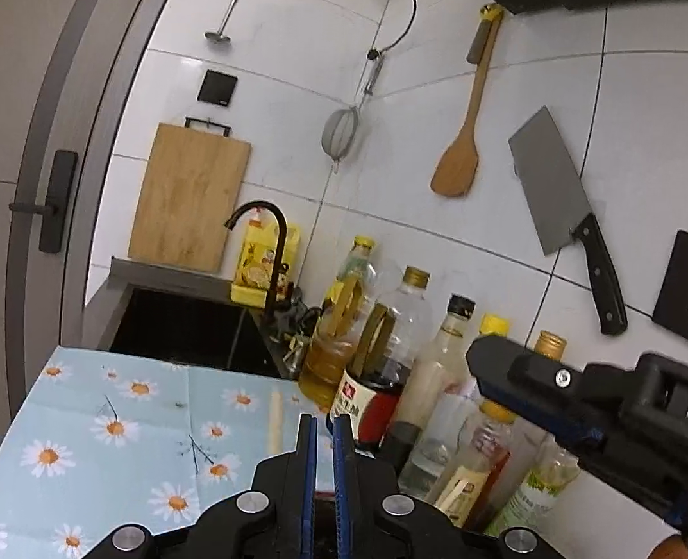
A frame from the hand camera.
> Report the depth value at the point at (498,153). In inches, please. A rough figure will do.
20 inches.
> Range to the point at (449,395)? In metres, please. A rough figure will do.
0.44 metres.
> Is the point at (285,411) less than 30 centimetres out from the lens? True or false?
False.
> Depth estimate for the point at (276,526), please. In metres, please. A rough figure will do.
0.07 metres.
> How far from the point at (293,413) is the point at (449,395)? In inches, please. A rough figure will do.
10 inches.
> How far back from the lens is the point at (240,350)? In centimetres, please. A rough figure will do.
101 centimetres.
